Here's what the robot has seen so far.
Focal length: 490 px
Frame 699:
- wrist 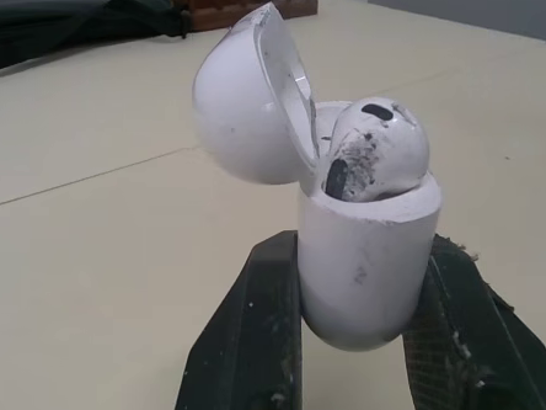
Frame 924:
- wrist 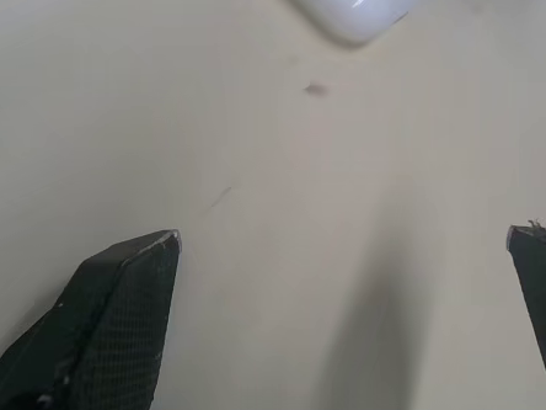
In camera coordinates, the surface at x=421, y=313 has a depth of 120 mm.
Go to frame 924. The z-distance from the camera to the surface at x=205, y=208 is 108 mm.
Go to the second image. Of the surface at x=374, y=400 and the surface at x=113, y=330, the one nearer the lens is the surface at x=113, y=330.
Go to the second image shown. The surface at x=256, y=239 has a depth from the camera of 111 mm.
